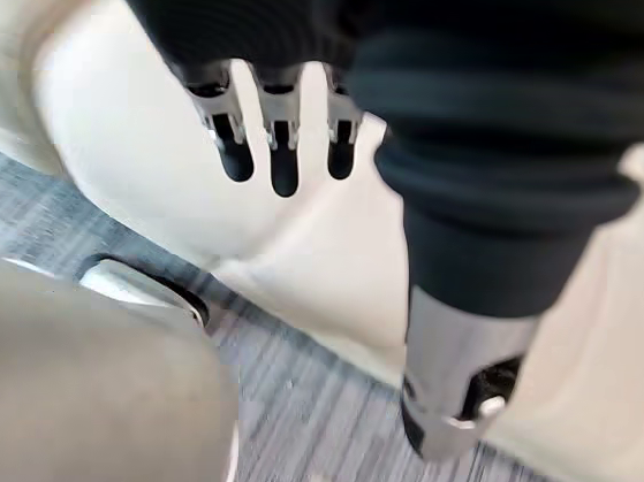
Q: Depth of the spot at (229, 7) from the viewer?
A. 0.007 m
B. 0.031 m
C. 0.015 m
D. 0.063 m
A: D.
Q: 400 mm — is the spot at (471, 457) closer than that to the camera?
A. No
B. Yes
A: A.
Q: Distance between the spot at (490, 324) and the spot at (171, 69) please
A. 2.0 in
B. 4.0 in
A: B.
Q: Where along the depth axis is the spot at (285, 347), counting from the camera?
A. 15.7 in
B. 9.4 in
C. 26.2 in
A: C.
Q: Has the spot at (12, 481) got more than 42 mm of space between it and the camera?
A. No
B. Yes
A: B.
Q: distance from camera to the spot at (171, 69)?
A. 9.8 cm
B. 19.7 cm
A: A.
